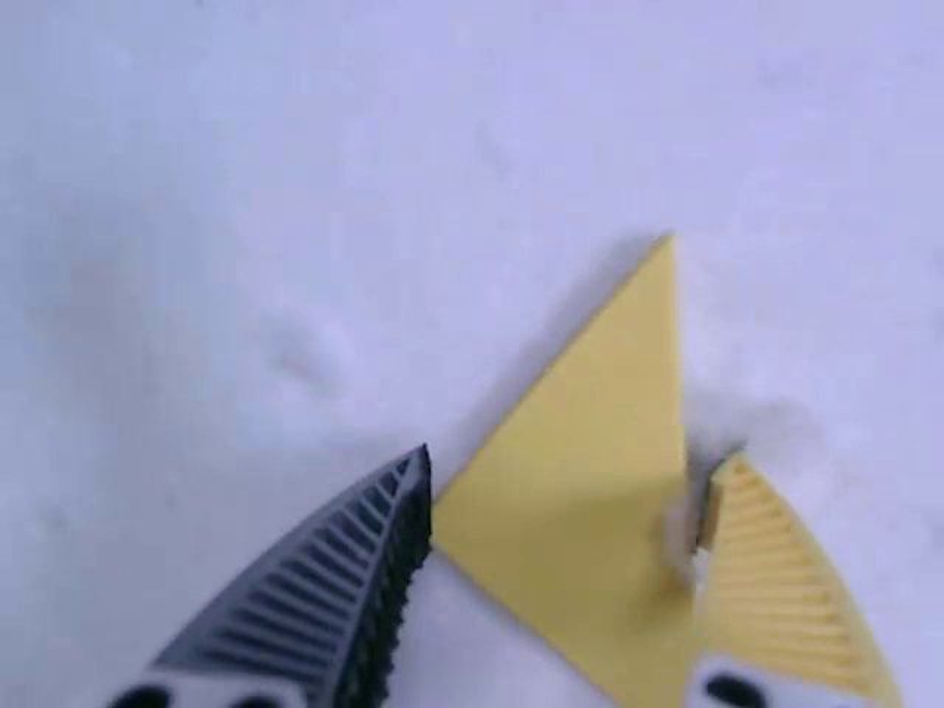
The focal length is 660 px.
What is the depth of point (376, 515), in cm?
10.3
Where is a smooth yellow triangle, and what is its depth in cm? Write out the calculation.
Position in the image: (552, 515)
Opposite edges: (452, 482), (683, 471)
Apparent size = √((683 − 452)² + (482 − 471)²) = 231 px
Actual size ≈ 3.9 cm
Depth = focal length × actual size / apparent size = 660 × 3.9 / 231 = 11.1 cm
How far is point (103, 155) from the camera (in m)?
0.127
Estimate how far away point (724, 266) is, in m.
0.111
